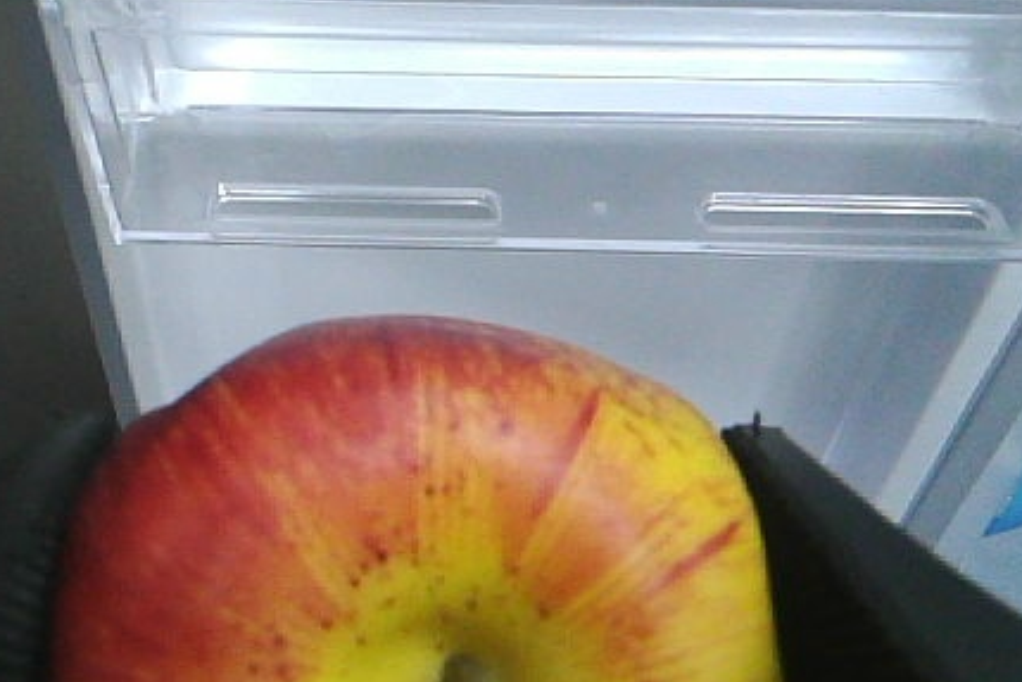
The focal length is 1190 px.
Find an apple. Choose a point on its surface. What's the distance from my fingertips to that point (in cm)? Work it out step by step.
Where the fingertips would meet: pixel (416, 505), depth ≈ 12.0 cm
Apple: pixel (421, 569), depth ≈ 9.0 cm
Forward = object depth - fingertip depth = 9.0 - 12.0 = -3.0 cm
Right of the fingertips ≈ 0.0 cm
Down from the fingertips ≈ -0.3 cm
Total distance = √(forward² + right² + down²) = √((-3.0)² + 0.0² + (-0.3)²) = 3.0 cm
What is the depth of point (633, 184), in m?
0.337
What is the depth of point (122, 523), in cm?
9.6
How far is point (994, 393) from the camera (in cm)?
51.6
